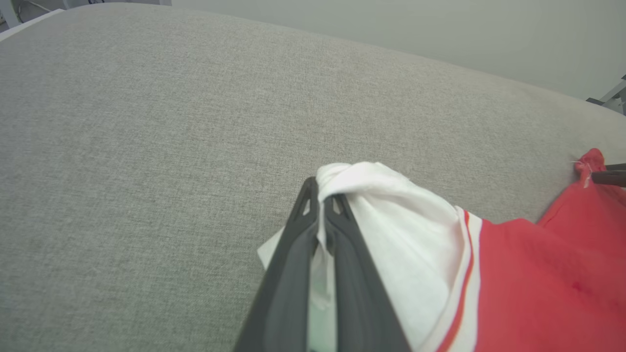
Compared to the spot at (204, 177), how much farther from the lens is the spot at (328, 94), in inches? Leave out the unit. 3.0
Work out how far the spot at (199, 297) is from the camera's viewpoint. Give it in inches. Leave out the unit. 4.9
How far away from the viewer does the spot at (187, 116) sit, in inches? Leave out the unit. 7.4
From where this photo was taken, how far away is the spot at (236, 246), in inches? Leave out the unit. 5.5
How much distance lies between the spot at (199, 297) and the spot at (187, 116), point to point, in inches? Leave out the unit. 5.3
